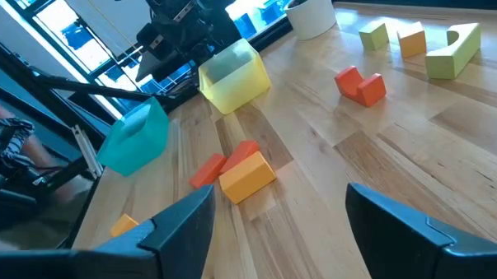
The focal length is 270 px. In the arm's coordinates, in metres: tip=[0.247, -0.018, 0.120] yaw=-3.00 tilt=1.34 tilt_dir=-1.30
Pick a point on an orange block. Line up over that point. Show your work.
Orange block: at (250, 175)
Going straight down, the gripper lands: below the image
Error right in the image ≈ -0.081 m
Error up in the image ≈ 0.158 m
Image right, in the arm's axes = (cos(yaw), sin(yaw)) = (cos(-3.00), sin(-3.00)) = (-0.990, -0.141)
Image up, in the arm's axes = (-sin(yaw), cos(yaw)) = (0.141, -0.990)
Move = error right · image right + error up · image up = -0.081 · (-0.990, -0.141) + 0.158 · (0.141, -0.990) = (0.102, -0.145) m
Target = tip + move = (0.247, -0.018) + (0.102, -0.145) = (0.349, -0.163) m
Length of the move = √(0.102² + (-0.145)²) = 0.177 m
Lined up before moving (within 0.02 m)? 0.177 ≥ 0.02, so no
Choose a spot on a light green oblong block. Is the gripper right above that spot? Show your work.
Light green oblong block: at (447, 58)
Going straight down, the gripper lands: below the image
Error right in the image ≈ 0.163 m
Error up in the image ≈ 0.206 m
Image right, in the arm's axes = (cos(yaw), sin(yaw)) = (cos(-3.00), sin(-3.00)) = (-0.990, -0.141)
Image up, in the arm's axes = (-sin(yaw), cos(yaw)) = (0.141, -0.990)
Move = error right · image right + error up · image up = 0.163 · (-0.990, -0.141) + 0.206 · (0.141, -0.990) = (-0.132, -0.227) m
Target = tip + move = (0.247, -0.018) + (-0.132, -0.227) = (0.115, -0.245) m
Length of the move = √((-0.132)² + (-0.227)²) = 0.263 m
Lined up (within 0.02 m)? 0.263 ≥ 0.02, so no
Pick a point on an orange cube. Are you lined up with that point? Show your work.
Orange cube: at (248, 147)
Going straight down, the gripper lands: below the image
Error right in the image ≈ -0.089 m
Error up in the image ≈ 0.229 m
Image right, in the arm's axes = (cos(yaw), sin(yaw)) = (cos(-3.00), sin(-3.00)) = (-0.990, -0.141)
Image up, in the arm's axes = (-sin(yaw), cos(yaw)) = (0.141, -0.990)
Move = error right · image right + error up · image up = -0.089 · (-0.990, -0.141) + 0.229 · (0.141, -0.990) = (0.120, -0.214) m
Target = tip + move = (0.247, -0.018) + (0.120, -0.214) = (0.367, -0.232) m
Length of the move = √(0.120² + (-0.214)²) = 0.245 m
Lined up (within 0.02 m)? 0.245 ≥ 0.02, so no
